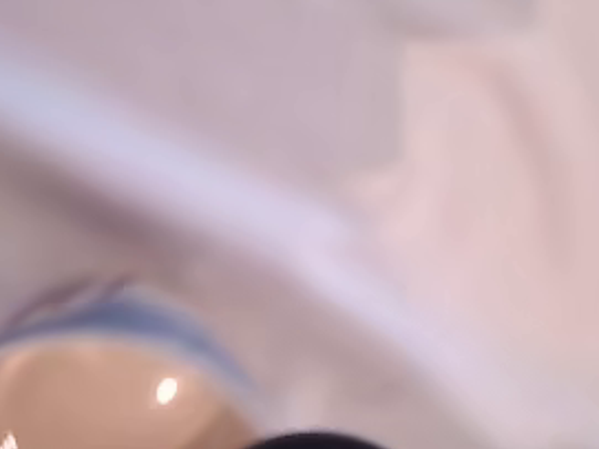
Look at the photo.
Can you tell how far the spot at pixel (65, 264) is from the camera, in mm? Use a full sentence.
The spot at pixel (65, 264) sits 259 millimeters from the camera.

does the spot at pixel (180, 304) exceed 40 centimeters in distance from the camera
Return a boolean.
False

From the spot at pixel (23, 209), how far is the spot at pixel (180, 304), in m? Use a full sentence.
The straight-line distance between the spot at pixel (23, 209) and the spot at pixel (180, 304) is 0.047 meters.

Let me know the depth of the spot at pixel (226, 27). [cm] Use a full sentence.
Seen from the camera, the spot at pixel (226, 27) lies at a depth of 25.6 centimeters.

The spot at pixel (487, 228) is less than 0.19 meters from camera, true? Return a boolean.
False

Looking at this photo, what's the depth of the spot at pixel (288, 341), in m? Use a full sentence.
The estimated depth of the spot at pixel (288, 341) from the camera is 0.268 meters.

